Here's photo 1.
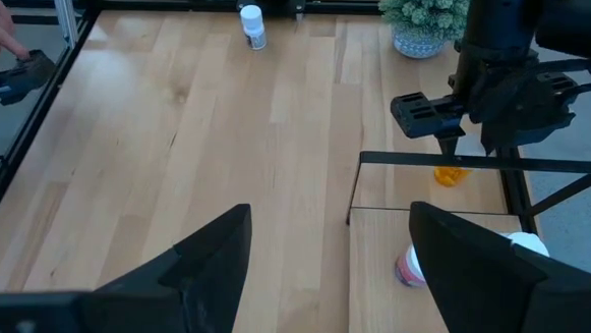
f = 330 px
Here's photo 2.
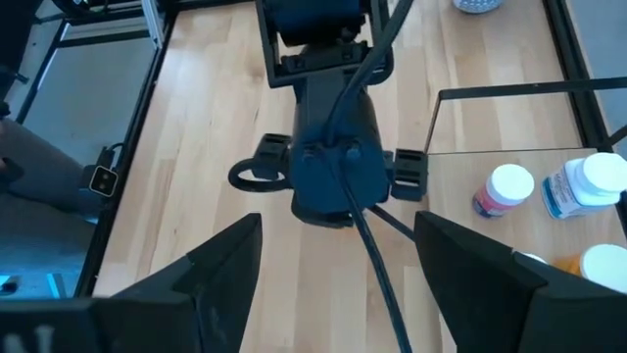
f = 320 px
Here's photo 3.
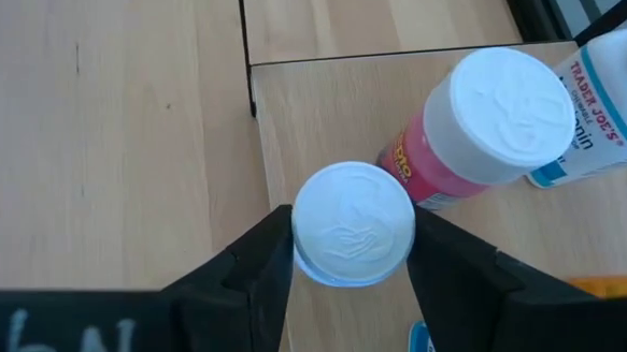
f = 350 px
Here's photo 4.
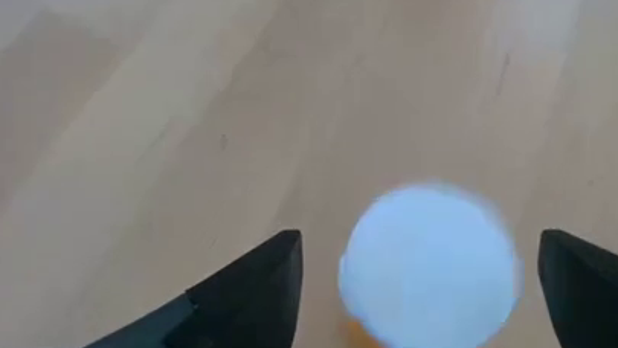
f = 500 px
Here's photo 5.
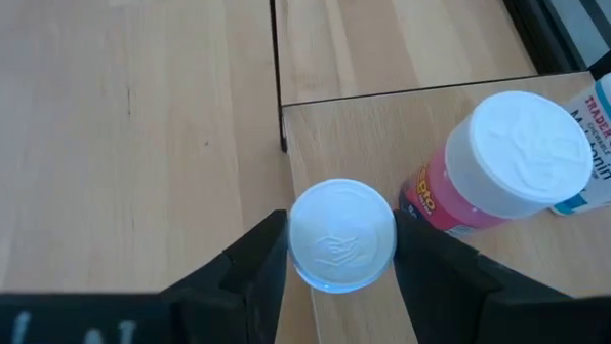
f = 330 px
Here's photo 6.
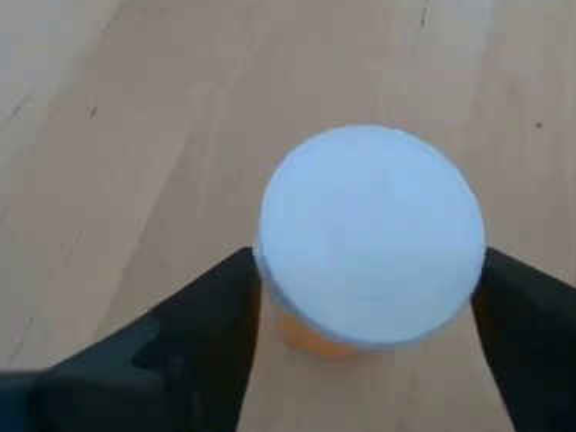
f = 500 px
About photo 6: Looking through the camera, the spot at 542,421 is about 3 inches away.
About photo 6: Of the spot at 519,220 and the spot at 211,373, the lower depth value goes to the spot at 211,373.
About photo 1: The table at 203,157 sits 20 inches from the camera.
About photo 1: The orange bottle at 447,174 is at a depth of 17 inches.
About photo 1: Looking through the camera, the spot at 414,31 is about 19 inches away.
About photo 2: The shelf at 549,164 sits 15 inches from the camera.
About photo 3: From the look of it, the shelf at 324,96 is 7 inches from the camera.
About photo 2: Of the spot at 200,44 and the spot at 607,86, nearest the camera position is the spot at 607,86.
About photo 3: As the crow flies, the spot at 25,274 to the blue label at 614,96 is 11 inches.
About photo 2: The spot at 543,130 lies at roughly 18 inches from the camera.
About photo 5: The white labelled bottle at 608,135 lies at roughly 5 inches from the camera.
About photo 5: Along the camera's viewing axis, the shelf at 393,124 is 7 inches out.
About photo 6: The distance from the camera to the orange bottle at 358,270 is 4 inches.
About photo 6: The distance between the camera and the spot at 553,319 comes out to 3 inches.
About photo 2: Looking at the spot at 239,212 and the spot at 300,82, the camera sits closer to the spot at 300,82.
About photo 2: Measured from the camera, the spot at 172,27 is 28 inches away.
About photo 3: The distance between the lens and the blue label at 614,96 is 5 inches.
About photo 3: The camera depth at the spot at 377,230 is 4 inches.
